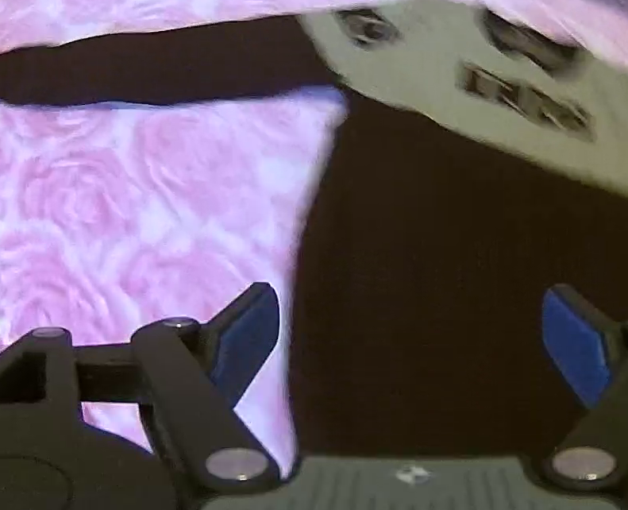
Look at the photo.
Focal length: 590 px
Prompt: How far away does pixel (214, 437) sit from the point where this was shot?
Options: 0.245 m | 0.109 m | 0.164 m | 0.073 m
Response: 0.073 m

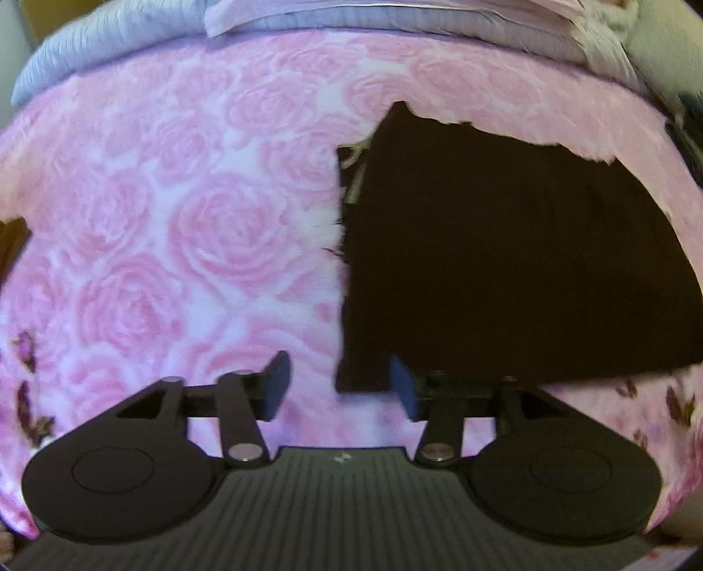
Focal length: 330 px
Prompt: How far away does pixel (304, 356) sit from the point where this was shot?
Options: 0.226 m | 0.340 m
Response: 0.226 m

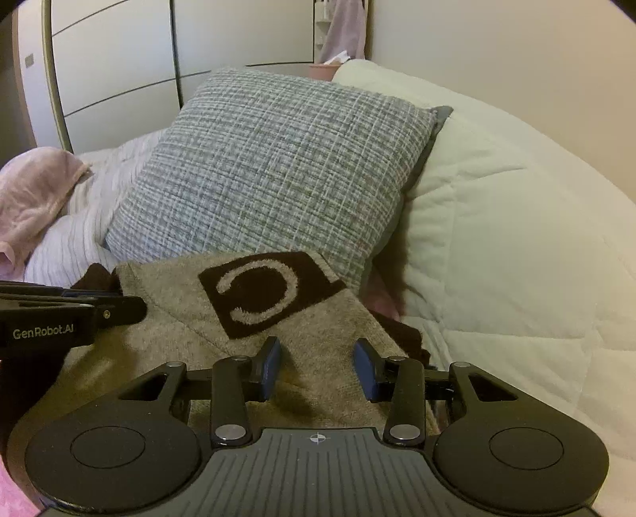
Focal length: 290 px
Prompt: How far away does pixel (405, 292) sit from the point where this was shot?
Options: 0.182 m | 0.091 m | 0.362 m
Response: 0.362 m

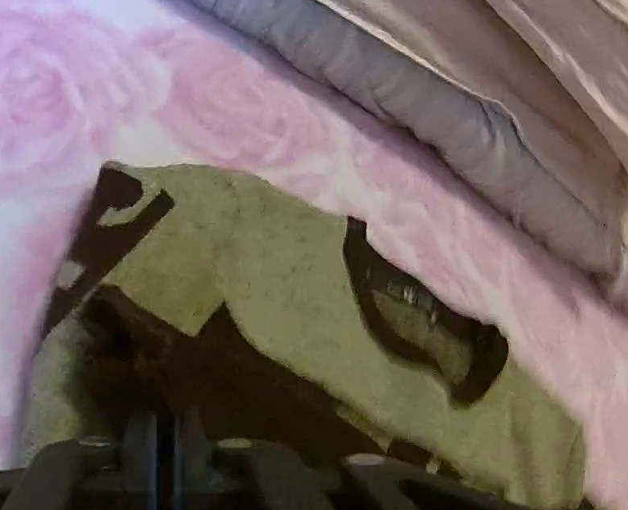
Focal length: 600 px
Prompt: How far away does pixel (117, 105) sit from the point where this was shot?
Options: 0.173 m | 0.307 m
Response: 0.307 m

